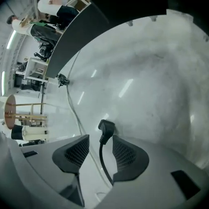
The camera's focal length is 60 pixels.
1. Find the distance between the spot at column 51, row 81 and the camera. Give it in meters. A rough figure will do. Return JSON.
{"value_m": 0.58}
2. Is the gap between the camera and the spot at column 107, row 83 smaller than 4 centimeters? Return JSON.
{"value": false}
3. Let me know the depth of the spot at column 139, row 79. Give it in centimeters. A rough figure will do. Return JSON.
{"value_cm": 7}
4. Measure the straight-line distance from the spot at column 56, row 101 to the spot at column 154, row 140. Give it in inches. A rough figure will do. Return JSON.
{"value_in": 16}
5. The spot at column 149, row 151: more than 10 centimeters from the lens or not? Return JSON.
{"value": false}
